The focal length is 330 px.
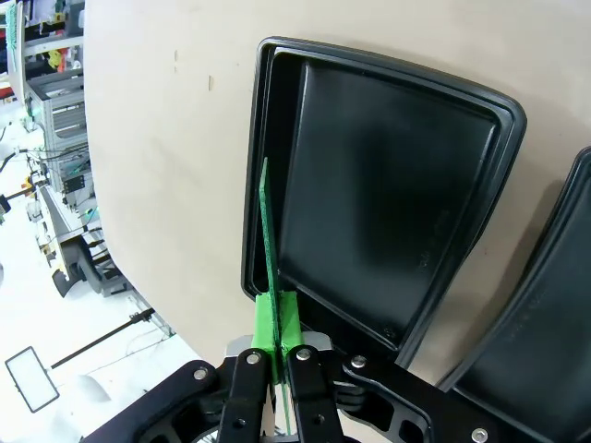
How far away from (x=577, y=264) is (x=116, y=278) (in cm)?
363.8

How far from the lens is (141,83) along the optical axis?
31.1cm

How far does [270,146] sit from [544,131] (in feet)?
0.488

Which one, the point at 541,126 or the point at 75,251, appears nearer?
the point at 541,126

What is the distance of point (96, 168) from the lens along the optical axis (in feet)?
1.640

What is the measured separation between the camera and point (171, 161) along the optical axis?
0.319 m

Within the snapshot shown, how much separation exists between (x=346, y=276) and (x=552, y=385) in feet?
0.514

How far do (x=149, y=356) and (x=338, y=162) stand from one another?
0.708 m

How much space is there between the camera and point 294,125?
197 mm

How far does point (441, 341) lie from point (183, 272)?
308mm

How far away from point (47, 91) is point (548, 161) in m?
2.395

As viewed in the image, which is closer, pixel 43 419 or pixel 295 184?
pixel 295 184

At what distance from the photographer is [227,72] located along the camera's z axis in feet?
0.740

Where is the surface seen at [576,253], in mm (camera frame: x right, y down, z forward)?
(134, 12, 119)

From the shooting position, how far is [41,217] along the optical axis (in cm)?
178.7

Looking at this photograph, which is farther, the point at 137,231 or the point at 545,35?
the point at 137,231

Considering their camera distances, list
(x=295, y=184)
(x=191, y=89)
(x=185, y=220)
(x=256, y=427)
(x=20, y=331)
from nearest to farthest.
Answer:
1. (x=256, y=427)
2. (x=295, y=184)
3. (x=191, y=89)
4. (x=185, y=220)
5. (x=20, y=331)

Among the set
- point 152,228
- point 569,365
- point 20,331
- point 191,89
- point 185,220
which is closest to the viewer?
point 569,365

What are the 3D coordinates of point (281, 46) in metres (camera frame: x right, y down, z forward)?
(-0.008, -0.093, 0.153)

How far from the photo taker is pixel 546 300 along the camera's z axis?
136mm

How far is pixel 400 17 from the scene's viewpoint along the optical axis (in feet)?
0.451

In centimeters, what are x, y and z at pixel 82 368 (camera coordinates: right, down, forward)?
(-195.6, 127.4, 239.5)

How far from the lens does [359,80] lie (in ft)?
0.535
